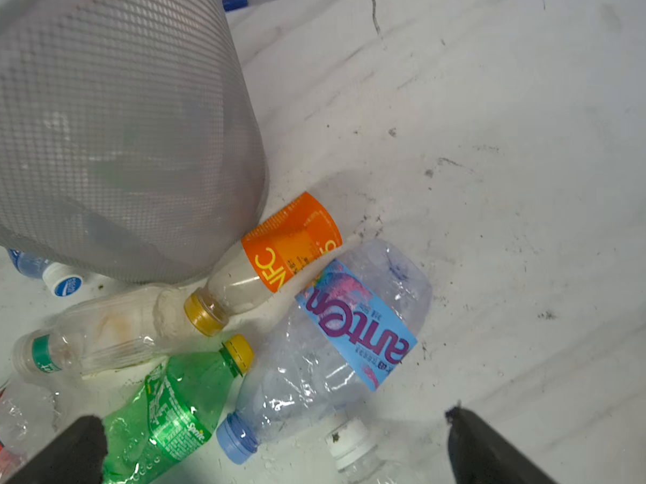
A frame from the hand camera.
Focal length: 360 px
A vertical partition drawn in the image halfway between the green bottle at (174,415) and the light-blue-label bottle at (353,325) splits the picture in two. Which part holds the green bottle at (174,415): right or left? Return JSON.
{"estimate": "left"}
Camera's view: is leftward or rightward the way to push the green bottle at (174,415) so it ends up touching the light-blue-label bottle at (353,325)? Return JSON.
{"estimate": "rightward"}
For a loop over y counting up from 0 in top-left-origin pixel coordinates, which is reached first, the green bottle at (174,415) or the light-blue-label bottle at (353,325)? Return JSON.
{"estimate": "the light-blue-label bottle"}
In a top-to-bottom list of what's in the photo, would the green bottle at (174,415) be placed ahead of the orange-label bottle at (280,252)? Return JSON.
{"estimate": "no"}
